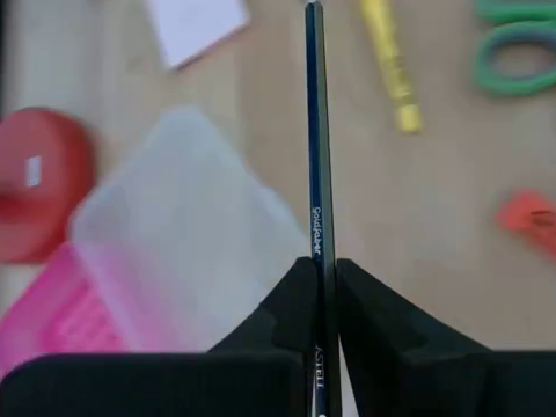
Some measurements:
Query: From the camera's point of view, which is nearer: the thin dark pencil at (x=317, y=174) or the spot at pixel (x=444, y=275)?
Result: thin dark pencil at (x=317, y=174)
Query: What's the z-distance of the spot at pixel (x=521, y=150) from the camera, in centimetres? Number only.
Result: 19.1
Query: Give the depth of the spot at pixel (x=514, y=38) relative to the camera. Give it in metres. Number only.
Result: 0.194
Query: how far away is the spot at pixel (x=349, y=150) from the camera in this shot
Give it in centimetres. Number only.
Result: 23.3
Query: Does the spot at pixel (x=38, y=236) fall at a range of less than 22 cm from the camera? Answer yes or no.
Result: no
